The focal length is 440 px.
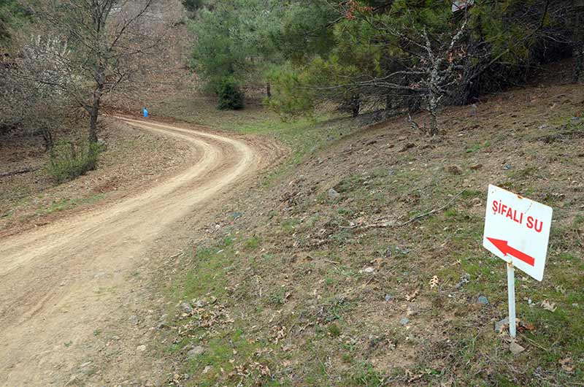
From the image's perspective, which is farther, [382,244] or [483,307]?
[382,244]

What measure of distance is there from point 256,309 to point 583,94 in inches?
337

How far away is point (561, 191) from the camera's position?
5.61m

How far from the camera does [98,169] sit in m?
17.8

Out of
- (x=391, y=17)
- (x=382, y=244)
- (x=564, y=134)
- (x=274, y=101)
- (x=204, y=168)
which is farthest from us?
(x=204, y=168)

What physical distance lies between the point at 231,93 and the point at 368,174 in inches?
1035

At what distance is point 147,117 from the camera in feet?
101

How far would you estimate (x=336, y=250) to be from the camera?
620cm

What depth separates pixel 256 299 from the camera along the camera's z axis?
592cm

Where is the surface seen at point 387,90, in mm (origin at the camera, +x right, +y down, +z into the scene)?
(2837, -3055, 13008)

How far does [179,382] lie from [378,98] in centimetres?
1121

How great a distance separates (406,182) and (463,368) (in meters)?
4.20

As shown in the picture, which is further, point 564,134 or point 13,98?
point 13,98

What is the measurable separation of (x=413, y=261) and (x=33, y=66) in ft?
65.8

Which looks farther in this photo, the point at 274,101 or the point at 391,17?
the point at 274,101

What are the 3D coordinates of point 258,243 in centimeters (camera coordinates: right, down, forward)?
(-58, 87, 760)

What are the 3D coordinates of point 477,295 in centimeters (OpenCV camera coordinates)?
(184, 101, 434)

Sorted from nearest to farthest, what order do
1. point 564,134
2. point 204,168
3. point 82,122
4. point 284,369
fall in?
point 284,369
point 564,134
point 204,168
point 82,122

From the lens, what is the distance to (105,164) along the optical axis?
18609mm

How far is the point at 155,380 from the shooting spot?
16.6 ft

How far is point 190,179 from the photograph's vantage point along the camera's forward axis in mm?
14883

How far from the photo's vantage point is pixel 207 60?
32.4 metres

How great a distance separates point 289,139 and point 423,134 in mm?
10789
